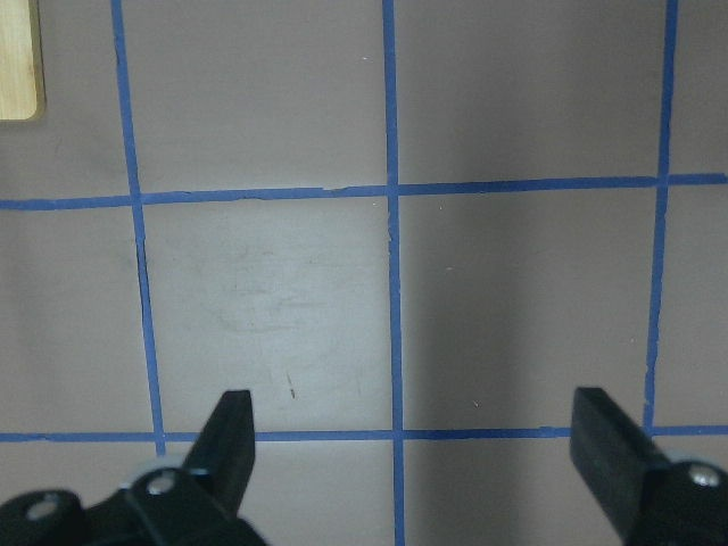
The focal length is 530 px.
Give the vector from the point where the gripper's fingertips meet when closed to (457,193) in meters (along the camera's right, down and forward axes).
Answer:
(0.064, -0.108, 0.318)

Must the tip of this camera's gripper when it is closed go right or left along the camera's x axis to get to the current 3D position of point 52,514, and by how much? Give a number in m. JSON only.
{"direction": "left", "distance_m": 0.066}

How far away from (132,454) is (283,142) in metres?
0.346

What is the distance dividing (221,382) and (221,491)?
423 millimetres

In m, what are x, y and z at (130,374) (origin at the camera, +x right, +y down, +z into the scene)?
(-0.238, 0.102, 0.521)

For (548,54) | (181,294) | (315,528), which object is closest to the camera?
(548,54)

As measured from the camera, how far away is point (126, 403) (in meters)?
0.526

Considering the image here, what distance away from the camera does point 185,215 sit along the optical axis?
49.2 cm

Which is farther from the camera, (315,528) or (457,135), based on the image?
(315,528)

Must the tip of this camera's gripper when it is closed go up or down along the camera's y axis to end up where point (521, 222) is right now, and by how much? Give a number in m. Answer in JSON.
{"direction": "up", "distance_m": 0.082}

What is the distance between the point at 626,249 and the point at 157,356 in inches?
17.75

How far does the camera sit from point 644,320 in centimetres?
49.0

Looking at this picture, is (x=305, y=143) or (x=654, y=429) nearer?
(x=305, y=143)

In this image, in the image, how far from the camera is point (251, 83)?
0.469 metres

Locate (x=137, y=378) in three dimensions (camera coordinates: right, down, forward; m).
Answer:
(-0.232, 0.105, 0.521)

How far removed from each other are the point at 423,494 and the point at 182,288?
1.017 ft

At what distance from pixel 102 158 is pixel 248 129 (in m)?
0.138

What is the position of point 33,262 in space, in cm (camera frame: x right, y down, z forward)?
(-32.4, -0.8, 50.6)

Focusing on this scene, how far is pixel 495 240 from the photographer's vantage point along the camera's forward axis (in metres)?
0.483

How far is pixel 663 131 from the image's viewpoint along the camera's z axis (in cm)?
46.1

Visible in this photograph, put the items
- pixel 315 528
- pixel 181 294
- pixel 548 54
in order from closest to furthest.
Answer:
pixel 548 54 → pixel 181 294 → pixel 315 528

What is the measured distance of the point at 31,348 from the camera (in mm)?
521

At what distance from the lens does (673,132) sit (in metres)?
0.461

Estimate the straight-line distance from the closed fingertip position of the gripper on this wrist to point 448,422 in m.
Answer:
0.377

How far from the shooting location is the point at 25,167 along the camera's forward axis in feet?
1.610

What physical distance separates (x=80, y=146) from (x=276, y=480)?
370 millimetres

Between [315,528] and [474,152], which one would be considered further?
[315,528]
